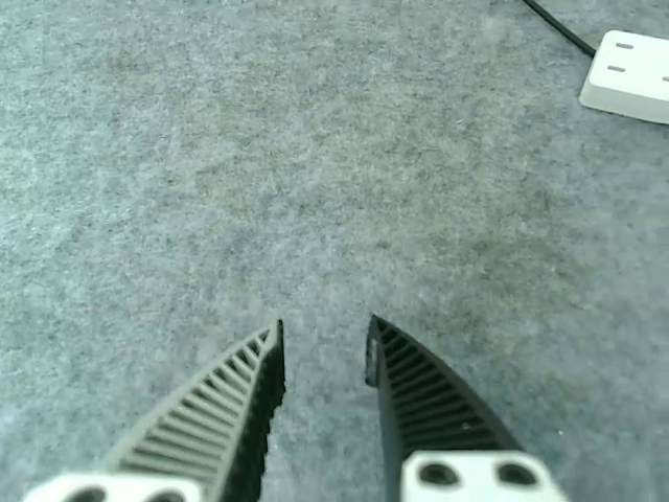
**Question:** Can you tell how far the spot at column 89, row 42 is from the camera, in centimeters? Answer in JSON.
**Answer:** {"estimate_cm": 26}

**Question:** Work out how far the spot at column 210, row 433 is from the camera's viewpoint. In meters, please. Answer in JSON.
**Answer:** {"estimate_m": 0.09}

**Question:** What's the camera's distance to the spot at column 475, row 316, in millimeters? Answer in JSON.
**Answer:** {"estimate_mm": 180}

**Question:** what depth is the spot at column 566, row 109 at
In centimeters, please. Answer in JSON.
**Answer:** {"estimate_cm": 22}

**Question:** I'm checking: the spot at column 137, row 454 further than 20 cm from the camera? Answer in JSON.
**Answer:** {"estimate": false}

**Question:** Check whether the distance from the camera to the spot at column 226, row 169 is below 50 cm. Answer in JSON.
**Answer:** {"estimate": true}

